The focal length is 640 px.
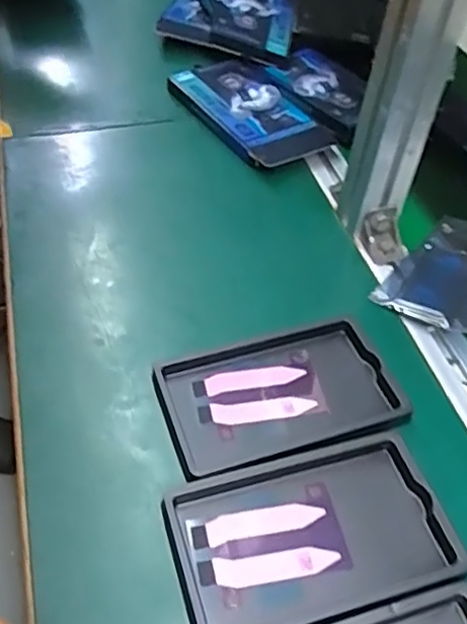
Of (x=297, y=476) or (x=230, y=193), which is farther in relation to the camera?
(x=230, y=193)

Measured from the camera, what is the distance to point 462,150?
2.116 feet

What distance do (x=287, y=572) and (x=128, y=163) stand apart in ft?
1.296

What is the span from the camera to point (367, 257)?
557 mm

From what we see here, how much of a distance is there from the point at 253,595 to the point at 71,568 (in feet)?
0.358

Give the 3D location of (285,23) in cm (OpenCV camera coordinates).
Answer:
(6.1, -33.8, 73.8)

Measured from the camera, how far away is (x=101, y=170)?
604mm

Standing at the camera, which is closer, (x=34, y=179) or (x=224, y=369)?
(x=224, y=369)

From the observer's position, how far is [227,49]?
70.4 centimetres

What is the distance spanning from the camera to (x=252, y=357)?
47.1 centimetres

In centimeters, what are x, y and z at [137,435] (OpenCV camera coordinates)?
(-6.5, 8.2, 43.0)

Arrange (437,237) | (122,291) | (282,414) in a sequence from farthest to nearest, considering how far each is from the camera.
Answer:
(437,237) > (122,291) > (282,414)

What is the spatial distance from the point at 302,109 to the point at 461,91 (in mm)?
182

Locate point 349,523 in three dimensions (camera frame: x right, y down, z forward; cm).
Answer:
(7.0, 12.8, 40.3)

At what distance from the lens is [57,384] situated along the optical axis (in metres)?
0.446

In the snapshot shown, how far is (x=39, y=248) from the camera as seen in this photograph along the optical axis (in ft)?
1.778

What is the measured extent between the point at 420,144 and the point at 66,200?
1.023 feet

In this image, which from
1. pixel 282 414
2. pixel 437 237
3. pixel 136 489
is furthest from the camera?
pixel 437 237

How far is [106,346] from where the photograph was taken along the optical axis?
0.472 m

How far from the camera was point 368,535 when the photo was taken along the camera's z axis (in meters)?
0.396

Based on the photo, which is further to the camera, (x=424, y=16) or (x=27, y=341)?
(x=27, y=341)

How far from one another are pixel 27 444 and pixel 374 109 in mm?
352

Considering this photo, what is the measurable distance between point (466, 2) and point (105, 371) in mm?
348
